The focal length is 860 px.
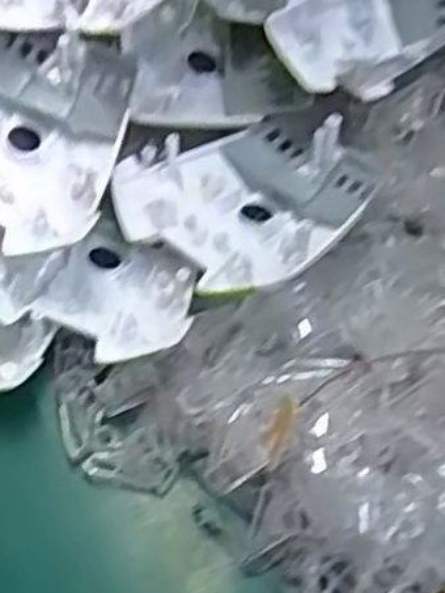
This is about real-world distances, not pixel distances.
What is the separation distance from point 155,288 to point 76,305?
3.7 cm

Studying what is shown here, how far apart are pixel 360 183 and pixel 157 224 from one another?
97 millimetres

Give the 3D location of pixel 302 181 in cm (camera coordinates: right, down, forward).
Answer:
(3.7, -5.3, 41.9)

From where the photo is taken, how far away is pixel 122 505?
14.49 inches

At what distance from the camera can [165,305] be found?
15.14 inches

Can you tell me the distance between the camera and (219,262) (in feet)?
1.249

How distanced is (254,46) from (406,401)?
0.205 m

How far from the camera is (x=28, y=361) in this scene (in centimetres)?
37.6

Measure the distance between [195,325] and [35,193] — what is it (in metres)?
0.093

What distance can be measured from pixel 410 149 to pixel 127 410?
0.617 feet

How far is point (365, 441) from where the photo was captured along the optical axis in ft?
1.116

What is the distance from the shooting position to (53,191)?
0.379 m

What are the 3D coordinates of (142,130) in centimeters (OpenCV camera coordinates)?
(-3.9, -7.9, 41.9)

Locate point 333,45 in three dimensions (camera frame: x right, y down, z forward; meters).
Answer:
(0.050, -0.116, 0.420)

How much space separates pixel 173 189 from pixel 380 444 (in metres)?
0.154

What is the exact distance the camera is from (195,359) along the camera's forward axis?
364mm

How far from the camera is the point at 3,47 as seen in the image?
1.317ft

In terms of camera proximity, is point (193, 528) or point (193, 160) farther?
point (193, 160)

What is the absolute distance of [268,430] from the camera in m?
0.348

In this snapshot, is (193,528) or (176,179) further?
(176,179)
